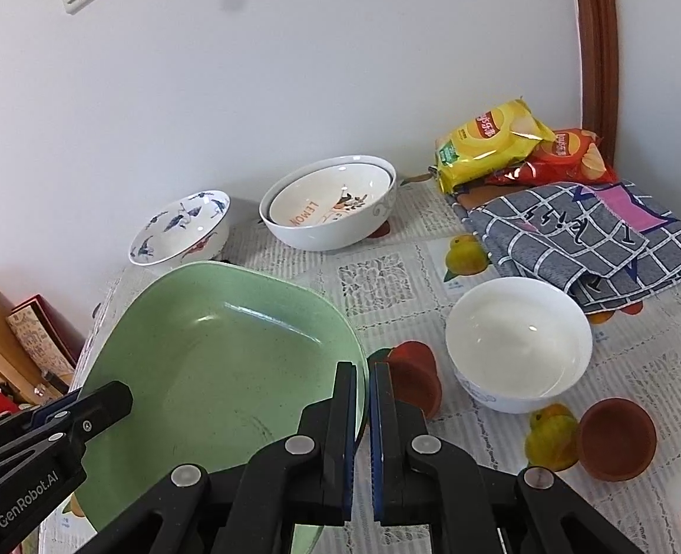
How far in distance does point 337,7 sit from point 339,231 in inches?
13.63

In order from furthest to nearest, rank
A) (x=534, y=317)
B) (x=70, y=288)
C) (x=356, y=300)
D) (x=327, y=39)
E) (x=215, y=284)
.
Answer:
1. (x=70, y=288)
2. (x=327, y=39)
3. (x=356, y=300)
4. (x=534, y=317)
5. (x=215, y=284)

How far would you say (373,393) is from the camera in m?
0.100

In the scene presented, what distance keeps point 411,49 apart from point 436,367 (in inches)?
18.50

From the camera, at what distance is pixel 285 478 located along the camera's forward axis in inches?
2.56

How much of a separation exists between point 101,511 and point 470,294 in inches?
12.13

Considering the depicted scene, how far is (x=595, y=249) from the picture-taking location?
13.16 inches

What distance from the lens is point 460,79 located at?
1.686ft

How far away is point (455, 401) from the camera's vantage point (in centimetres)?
29.4

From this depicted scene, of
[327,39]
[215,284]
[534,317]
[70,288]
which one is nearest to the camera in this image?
[215,284]

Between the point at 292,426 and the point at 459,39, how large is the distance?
591 mm

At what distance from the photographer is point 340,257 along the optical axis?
0.478 metres

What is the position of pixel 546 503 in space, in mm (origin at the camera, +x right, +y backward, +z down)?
(39, -52, 44)

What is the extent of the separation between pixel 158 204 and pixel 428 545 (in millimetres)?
645

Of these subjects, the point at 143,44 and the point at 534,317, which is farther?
the point at 143,44

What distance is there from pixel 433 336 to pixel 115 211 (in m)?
0.605

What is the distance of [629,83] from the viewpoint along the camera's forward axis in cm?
41.9

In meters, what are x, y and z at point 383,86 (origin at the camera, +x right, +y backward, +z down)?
(0.064, -0.518, -0.302)

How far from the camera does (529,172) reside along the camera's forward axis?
45.9 centimetres

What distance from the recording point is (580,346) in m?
0.240

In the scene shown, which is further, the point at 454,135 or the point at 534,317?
the point at 454,135

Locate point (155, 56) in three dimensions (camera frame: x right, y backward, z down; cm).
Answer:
(-29.7, -43.9, -34.5)

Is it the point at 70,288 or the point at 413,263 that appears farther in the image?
the point at 70,288
